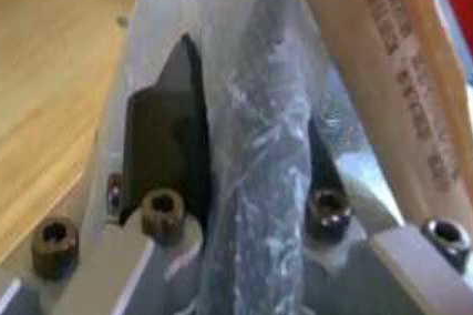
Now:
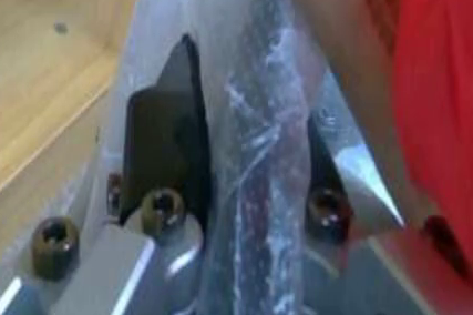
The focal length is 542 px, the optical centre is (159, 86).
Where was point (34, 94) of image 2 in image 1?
[100, 89]
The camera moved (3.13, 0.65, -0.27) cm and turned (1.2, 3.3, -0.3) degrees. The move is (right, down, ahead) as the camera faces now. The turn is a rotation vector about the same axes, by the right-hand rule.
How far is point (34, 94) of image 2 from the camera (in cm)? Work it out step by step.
Match in image 1: (100, 89)
Lens distortion: small
With the camera's turn undone = (100, 89) rotated by (-1.2, -3.3, 0.3) degrees = (68, 100)
Shift in x = 68 − 34 = 34 px
Pixels from centre = 68 − 159 = -91 px
Depth = (focal length × move right − pixels from centre × move ahead) ÷ shift = (542 × 3.13 − (-91) × (-0.27)) ÷ 34 = (1696.46 − 24.57) ÷ 34 = 1671.89 ÷ 34 = 49.2 cm
